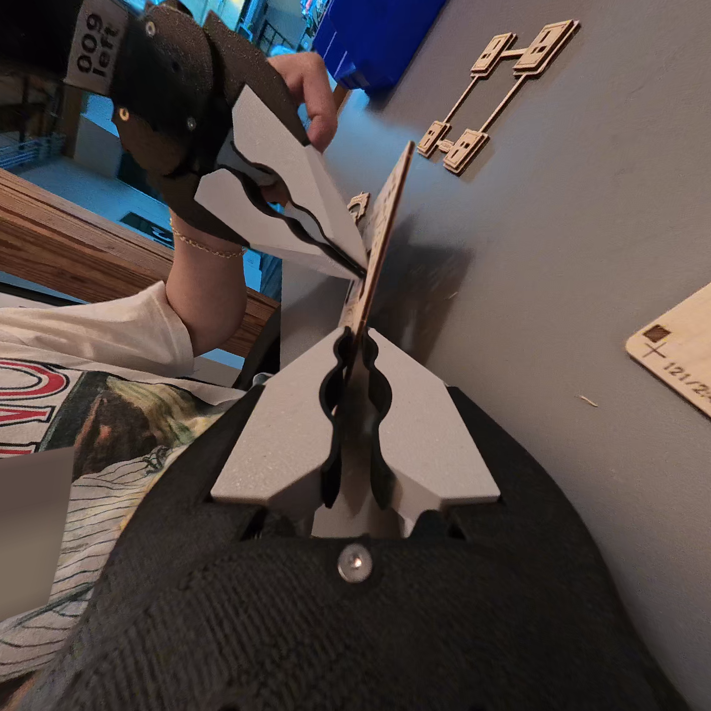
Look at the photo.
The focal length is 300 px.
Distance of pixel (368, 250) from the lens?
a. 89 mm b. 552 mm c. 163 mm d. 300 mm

c. 163 mm

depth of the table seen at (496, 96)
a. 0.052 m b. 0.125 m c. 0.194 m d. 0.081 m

c. 0.194 m

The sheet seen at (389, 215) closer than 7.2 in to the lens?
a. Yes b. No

a. Yes

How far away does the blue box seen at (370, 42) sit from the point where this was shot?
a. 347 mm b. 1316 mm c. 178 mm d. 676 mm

a. 347 mm

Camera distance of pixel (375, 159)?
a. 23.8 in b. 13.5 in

b. 13.5 in

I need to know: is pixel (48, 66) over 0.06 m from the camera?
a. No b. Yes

b. Yes

